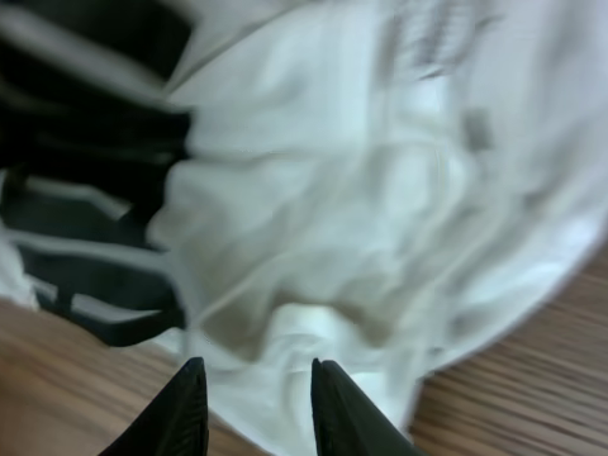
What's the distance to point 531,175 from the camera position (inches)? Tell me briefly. Judging by eye, point 531,175 is 6.0in from the camera.
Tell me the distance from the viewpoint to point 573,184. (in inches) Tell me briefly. Point 573,184 has a depth from the camera of 5.9in.
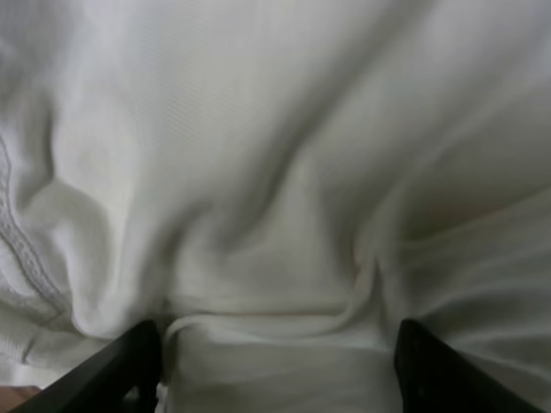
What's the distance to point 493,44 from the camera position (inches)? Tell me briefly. Judging by eye, point 493,44 is 2.9in from the camera.
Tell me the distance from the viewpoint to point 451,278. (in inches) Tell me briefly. Point 451,278 has a depth from the camera of 3.6in.
